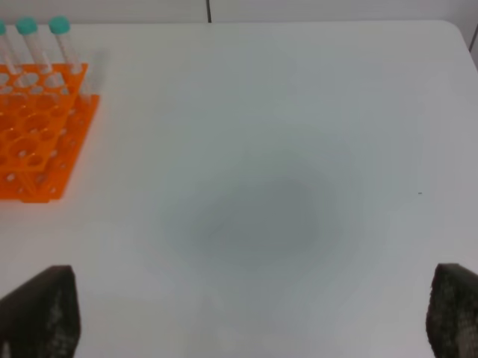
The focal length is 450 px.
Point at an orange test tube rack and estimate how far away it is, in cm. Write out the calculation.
Pixel: (45, 119)
Endpoints: (49, 86), (49, 200)
Size in pixels = 200 − 86 = 114 px
True size ≈ 13.0 cm
Distance = focal length × true size ÷ size in pixels = 450 × 13.0 ÷ 114 = 51.3 cm
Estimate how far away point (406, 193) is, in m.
0.470
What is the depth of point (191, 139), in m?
0.530
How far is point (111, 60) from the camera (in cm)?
63.6
